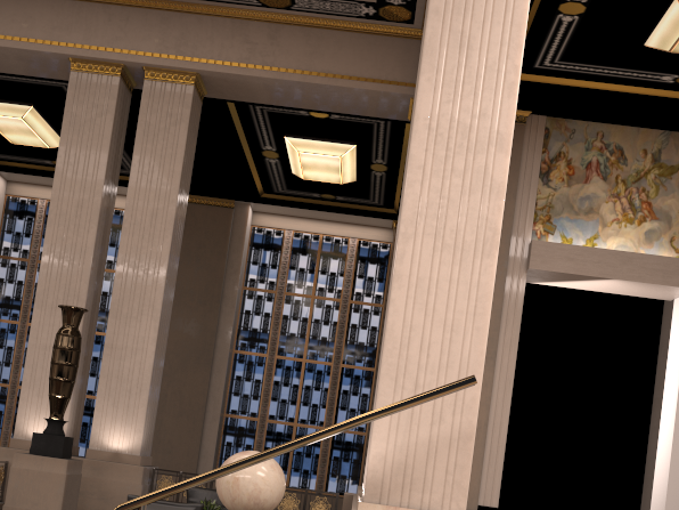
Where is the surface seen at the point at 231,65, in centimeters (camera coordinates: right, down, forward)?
(-146, -252, 1401)

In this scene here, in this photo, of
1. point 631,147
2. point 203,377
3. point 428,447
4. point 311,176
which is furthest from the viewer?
point 203,377

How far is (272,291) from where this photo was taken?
20987 millimetres

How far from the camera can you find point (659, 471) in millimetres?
13405

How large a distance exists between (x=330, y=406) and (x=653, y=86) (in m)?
9.94

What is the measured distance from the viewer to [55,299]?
13554 mm

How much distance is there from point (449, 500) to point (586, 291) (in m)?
14.9

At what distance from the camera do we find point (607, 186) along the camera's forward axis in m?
13.8

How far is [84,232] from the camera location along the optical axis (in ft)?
45.1

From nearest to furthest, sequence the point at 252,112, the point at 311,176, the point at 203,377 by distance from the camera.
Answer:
1. the point at 252,112
2. the point at 311,176
3. the point at 203,377

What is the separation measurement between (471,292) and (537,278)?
7.29 metres

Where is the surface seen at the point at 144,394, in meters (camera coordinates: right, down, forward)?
(-2.62, 1.85, 13.27)

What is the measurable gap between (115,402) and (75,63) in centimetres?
470

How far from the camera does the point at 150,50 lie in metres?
14.1

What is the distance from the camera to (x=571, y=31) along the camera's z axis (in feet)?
38.9

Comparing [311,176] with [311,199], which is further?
[311,199]

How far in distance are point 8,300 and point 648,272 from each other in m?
13.5

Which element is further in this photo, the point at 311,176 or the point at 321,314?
the point at 321,314

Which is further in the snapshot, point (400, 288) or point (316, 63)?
point (316, 63)

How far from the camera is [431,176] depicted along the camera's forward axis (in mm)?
7124

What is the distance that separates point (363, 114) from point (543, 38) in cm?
345

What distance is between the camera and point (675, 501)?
12889 millimetres

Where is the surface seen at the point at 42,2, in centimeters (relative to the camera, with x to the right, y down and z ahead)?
(-406, -341, 1425)
